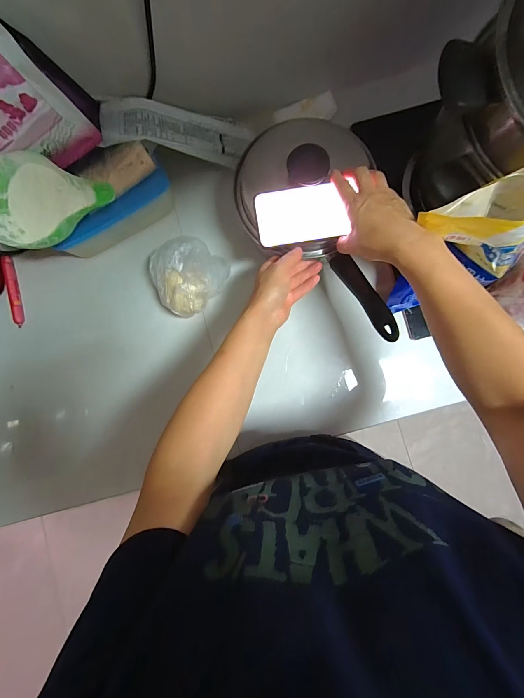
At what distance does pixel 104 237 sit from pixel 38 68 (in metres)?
0.210

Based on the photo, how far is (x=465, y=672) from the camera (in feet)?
0.418

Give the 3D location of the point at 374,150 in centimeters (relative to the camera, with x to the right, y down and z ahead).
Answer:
(19.8, -34.9, 53.3)

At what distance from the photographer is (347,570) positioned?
188 millimetres

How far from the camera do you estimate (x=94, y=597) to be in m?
0.213

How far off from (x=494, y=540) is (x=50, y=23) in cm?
67.6

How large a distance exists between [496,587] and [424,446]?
134.2 cm

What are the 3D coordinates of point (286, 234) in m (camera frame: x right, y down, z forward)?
(0.034, -0.157, 0.414)

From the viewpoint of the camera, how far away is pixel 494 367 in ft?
0.928

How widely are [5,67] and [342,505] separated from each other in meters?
0.589

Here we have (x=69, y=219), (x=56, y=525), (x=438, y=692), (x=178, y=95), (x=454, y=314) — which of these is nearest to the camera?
(x=438, y=692)

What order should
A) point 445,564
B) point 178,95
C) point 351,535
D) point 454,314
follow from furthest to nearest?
point 178,95, point 454,314, point 351,535, point 445,564

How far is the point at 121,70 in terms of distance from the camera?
0.437m

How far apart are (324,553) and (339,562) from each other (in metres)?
0.012

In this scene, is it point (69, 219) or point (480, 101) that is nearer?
point (480, 101)

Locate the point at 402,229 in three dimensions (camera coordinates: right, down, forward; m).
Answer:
(0.152, -0.129, 0.327)

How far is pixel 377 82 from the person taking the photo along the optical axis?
0.603 meters

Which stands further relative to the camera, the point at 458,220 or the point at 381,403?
the point at 381,403

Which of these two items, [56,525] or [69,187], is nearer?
[69,187]

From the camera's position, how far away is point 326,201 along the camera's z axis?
40.3cm

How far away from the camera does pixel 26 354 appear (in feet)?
1.870

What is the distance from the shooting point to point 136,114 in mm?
446

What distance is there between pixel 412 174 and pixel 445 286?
1.098 feet
